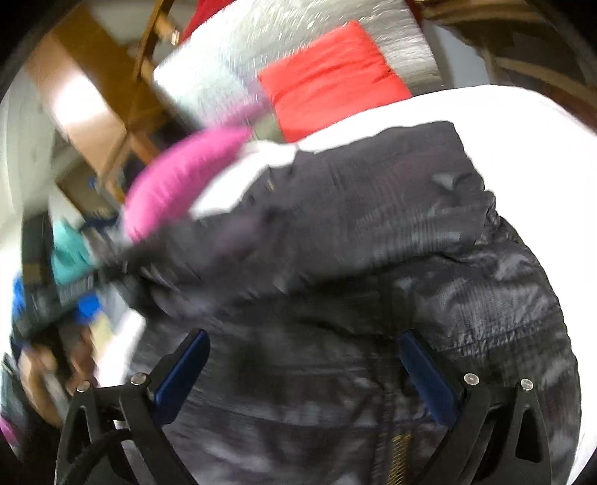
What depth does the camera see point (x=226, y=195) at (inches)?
18.9 inches
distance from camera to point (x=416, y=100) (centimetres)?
35.1 centimetres
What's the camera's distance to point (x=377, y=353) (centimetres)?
11.9 centimetres
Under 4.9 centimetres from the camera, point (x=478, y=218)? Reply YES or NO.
NO
